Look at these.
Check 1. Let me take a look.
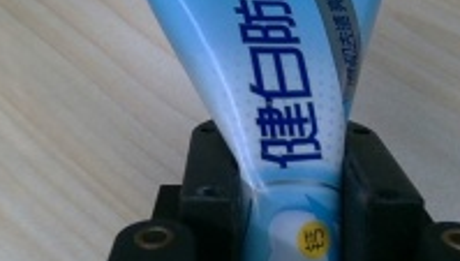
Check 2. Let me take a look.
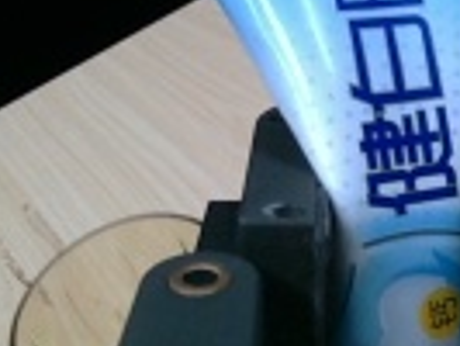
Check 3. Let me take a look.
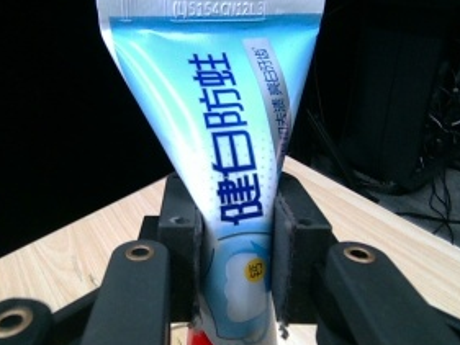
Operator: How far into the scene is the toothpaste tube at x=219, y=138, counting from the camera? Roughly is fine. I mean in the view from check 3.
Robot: approximately 83 mm
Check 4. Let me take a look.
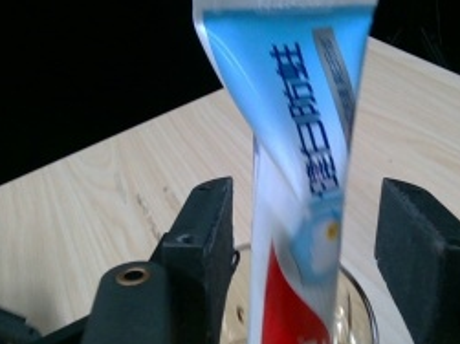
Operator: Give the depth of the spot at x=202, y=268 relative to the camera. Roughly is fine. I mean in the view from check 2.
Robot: approximately 73 mm
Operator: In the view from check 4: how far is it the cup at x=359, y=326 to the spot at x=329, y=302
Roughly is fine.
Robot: approximately 27 mm
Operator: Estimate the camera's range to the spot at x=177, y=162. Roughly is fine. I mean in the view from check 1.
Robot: approximately 166 mm
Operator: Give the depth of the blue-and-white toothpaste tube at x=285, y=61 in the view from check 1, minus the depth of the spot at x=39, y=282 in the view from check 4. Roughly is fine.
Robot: -226 mm
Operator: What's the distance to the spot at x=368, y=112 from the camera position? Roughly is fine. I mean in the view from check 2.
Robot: approximately 81 mm
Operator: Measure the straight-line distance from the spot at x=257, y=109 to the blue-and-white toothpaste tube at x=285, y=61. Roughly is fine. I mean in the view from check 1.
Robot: approximately 10 mm
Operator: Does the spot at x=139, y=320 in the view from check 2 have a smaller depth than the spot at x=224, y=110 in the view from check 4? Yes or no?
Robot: yes
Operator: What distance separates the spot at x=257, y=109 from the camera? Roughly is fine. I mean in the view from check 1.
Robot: approximately 84 mm
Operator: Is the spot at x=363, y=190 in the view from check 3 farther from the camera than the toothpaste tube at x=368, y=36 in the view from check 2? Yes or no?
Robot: yes
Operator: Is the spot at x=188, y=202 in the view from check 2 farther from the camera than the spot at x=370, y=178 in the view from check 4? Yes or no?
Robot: yes
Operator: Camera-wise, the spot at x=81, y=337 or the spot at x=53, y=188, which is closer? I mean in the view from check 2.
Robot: the spot at x=81, y=337
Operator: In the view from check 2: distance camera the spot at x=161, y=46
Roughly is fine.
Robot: approximately 567 mm
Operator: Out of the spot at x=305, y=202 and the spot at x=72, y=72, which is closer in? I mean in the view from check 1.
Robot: the spot at x=305, y=202
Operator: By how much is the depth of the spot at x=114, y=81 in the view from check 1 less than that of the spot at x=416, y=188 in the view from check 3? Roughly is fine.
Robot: 1264 mm
